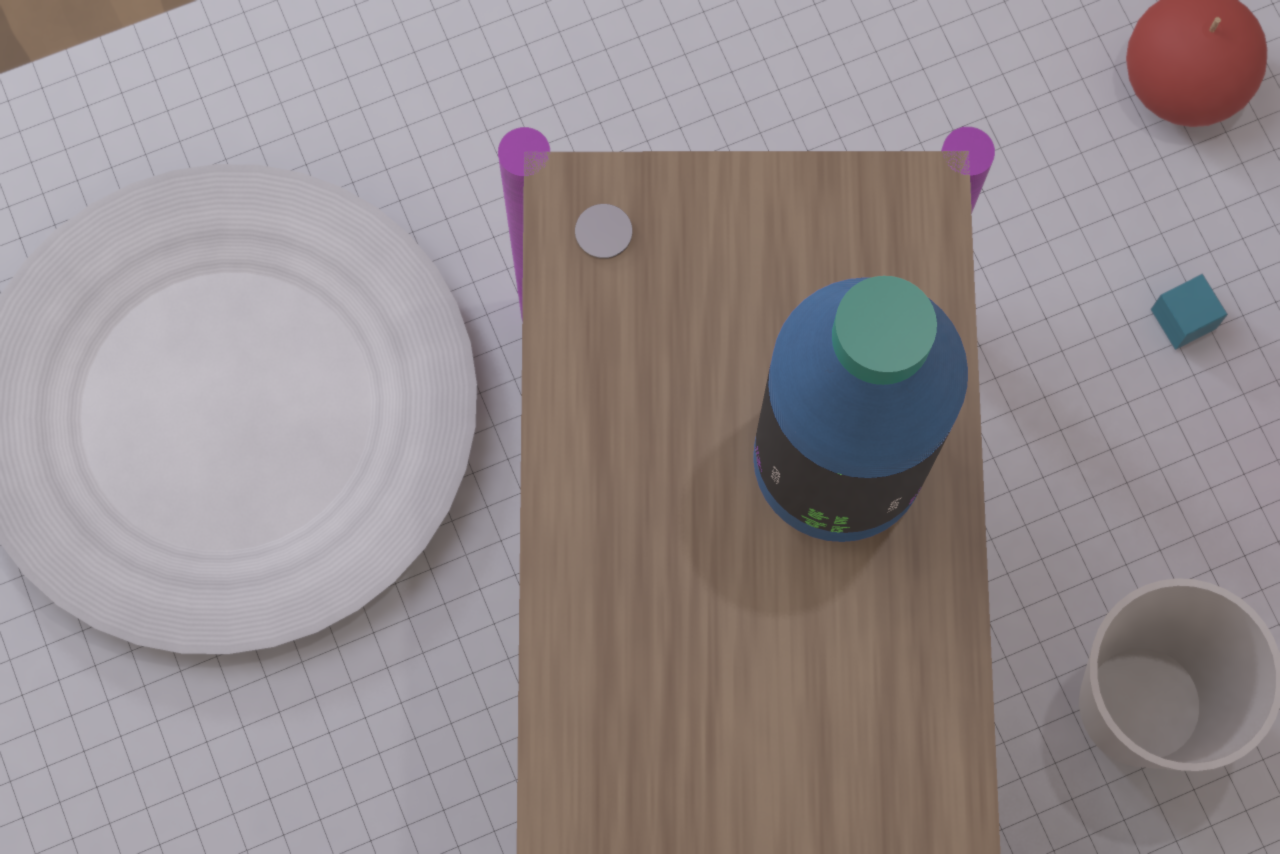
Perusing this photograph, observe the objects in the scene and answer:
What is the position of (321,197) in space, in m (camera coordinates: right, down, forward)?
(-0.145, -0.105, 1.041)

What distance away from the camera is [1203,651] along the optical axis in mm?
973

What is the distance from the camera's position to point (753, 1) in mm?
1085

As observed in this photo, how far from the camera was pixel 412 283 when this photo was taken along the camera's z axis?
103.2cm

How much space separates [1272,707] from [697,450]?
26.9 cm

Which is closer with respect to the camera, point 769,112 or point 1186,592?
point 1186,592

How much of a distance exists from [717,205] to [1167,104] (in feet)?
0.939

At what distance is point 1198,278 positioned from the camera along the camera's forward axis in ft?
3.365

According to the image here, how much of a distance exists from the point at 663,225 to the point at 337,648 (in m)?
0.270

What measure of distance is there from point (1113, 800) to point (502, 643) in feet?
0.898

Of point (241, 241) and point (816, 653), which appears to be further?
point (241, 241)

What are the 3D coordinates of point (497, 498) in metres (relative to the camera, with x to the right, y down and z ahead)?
(-0.064, 0.032, 1.020)

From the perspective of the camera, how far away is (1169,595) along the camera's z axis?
36.84 inches

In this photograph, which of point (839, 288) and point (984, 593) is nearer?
point (839, 288)

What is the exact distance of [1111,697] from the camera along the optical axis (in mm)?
993

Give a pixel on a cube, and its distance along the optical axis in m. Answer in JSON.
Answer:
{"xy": [1188, 311], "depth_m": 1.021}

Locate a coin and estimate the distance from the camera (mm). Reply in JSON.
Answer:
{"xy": [603, 231], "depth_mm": 845}

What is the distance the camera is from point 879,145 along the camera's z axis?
1.066m

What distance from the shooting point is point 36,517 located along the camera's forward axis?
3.290 feet
